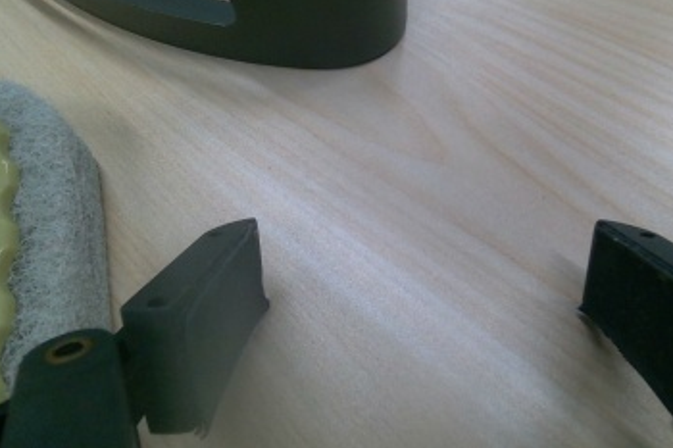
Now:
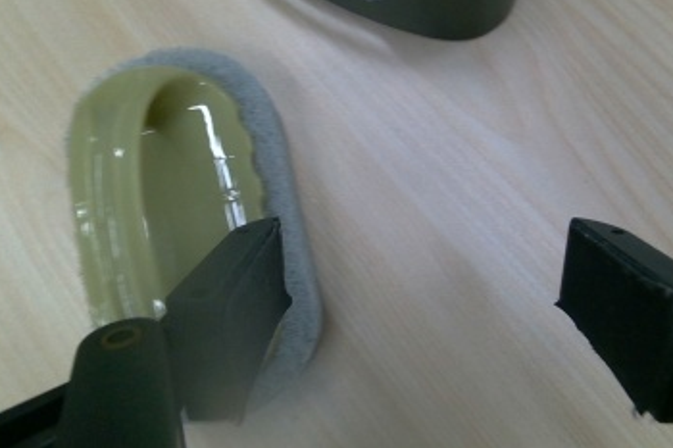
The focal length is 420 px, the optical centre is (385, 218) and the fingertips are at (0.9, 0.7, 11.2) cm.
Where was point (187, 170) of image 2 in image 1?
out of view
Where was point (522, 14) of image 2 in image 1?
[414, 39]
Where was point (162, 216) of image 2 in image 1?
out of view
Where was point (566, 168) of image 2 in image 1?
[509, 183]
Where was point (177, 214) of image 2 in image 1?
out of view
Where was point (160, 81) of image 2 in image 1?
out of view
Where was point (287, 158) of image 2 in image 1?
[90, 210]
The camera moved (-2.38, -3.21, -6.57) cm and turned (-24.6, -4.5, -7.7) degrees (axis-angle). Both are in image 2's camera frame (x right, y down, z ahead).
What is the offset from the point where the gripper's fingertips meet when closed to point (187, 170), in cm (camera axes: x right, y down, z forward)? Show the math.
Same point in image 1: out of view, so can't triangulate
Depth by eye ≈ 14.1 cm
Right of the camera = (x − centre x) × depth ÷ focal length = (187 − 385) × 14.1 ÷ 420 = -6.6 cm
Down from the camera = (y − centre y) × depth ÷ focal length = (170 − 218) × 14.1 ÷ 420 = -1.6 cm
Offset = (right, down, depth) − fingertips = (-6.6, -1.6, 14.1) − (0.9, 0.7, 11.2) = (-7.5, -2.3, 2.9) cm
Between the fingers? no
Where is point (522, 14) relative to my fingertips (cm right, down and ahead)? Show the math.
Same point in image 1: (414, 39)
Lens distortion: small
With the camera's turn undone = (414, 39) rotated by (24.6, 4.5, 7.7) degrees = (513, -236)
Shift in y = -236 − 14 = -250 px
Pixels from centre = -236 − 218 = -454 px
Depth = (focal length × move down − pixels from centre × move ahead) ÷ shift = (420 × (-3.21) − (-454) × (-6.57)) ÷ (-250) = (-1348.2 − 2982.78) ÷ (-250) = -4330.98 ÷ (-250) = 17.3 cm
Right of the camera = (x − centre x) × depth ÷ focal length = (522 − 385) × 17.3 ÷ 420 = 5.6 cm
Down from the camera = (y − centre y) × depth ÷ focal length = (14 − 218) × 17.3 ÷ 420 = -8.4 cm
Offset = (right, down, depth) − fingertips = (5.6, -8.4, 17.3) − (0.9, 0.7, 11.2) = (4.7, -9.1, 6.1) cm
Between the fingers? no
